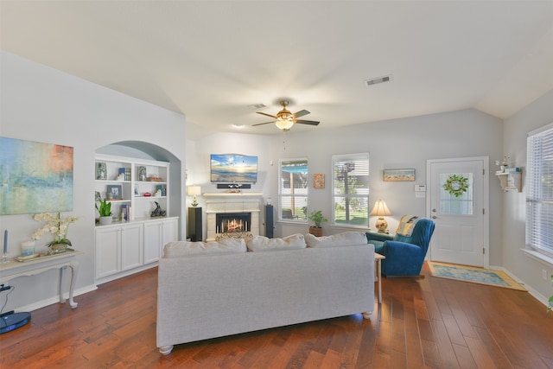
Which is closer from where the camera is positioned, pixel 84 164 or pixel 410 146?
pixel 84 164

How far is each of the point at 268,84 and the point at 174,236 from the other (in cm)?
330

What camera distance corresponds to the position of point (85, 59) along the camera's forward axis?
8.89 feet

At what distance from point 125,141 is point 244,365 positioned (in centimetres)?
357

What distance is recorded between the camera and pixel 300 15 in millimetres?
2010

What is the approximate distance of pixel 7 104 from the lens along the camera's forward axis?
8.43 ft

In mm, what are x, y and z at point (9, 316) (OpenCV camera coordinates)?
(-2773, 1371, 2449)

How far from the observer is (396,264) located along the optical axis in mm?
3697

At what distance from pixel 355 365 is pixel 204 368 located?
1.20 metres

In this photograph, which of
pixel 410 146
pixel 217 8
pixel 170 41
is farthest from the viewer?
pixel 410 146

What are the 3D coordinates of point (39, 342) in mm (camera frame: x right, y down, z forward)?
(-2187, 1458, 2178)

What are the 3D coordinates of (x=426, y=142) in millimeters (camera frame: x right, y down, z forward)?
(2980, -842, 4695)

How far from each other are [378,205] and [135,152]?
4864 millimetres

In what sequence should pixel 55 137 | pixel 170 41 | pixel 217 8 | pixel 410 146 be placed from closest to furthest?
pixel 217 8
pixel 170 41
pixel 55 137
pixel 410 146

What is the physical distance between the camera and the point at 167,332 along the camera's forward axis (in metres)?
2.01

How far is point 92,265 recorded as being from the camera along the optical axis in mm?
3271

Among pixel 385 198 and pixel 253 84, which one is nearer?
pixel 253 84

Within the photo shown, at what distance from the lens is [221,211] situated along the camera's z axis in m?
5.96

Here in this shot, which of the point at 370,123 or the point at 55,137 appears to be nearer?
the point at 55,137

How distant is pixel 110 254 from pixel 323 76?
396 cm

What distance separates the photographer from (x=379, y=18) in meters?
2.03

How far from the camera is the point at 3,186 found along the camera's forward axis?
251cm

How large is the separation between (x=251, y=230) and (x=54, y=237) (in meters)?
3.86
